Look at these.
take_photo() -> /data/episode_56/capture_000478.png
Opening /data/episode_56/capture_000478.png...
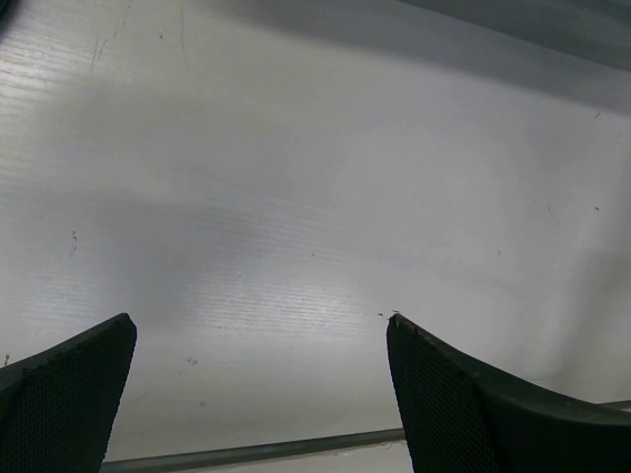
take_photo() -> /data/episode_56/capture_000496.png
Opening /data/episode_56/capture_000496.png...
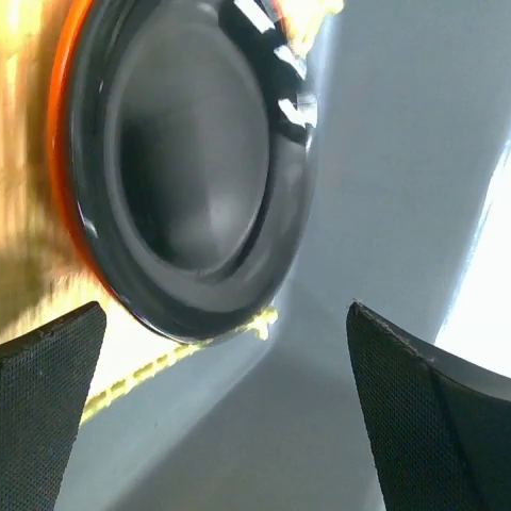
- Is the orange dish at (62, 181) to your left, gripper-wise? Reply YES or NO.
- YES
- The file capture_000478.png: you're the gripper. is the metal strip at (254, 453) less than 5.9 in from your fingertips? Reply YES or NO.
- NO
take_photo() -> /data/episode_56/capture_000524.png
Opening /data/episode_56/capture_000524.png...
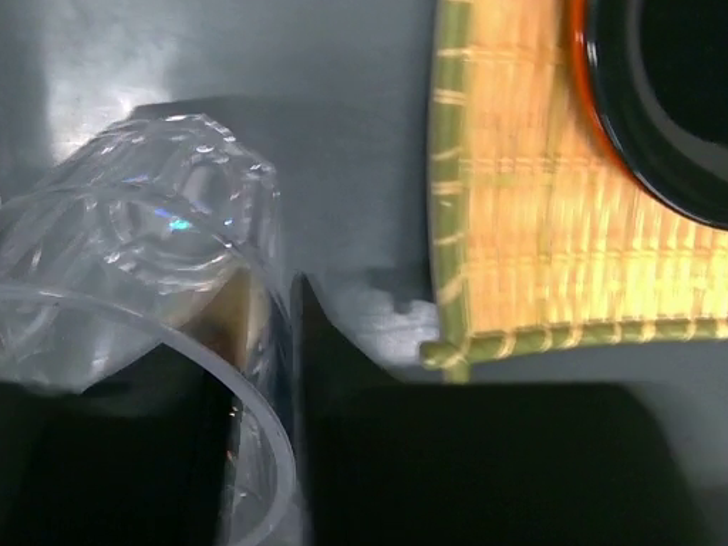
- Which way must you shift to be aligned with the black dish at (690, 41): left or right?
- Right
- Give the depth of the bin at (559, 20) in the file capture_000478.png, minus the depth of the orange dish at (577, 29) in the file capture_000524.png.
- 6.0 in
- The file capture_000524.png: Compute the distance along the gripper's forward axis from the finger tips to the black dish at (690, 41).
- Around 2.9 in
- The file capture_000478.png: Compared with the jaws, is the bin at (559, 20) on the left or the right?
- Right
